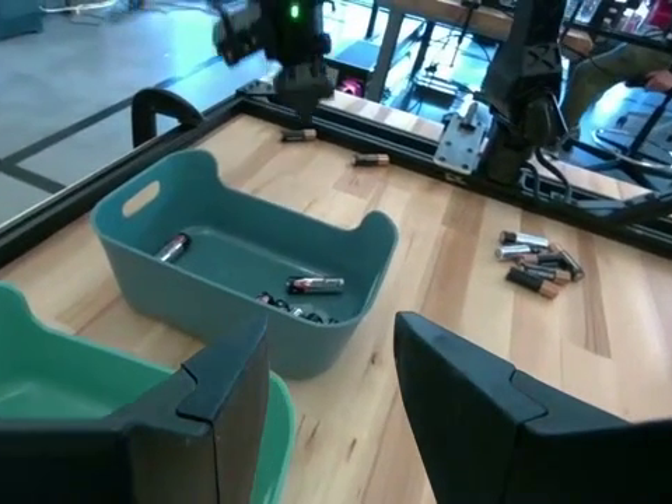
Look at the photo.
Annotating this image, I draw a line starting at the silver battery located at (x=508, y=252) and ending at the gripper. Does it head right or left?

left

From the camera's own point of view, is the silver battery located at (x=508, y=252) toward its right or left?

right

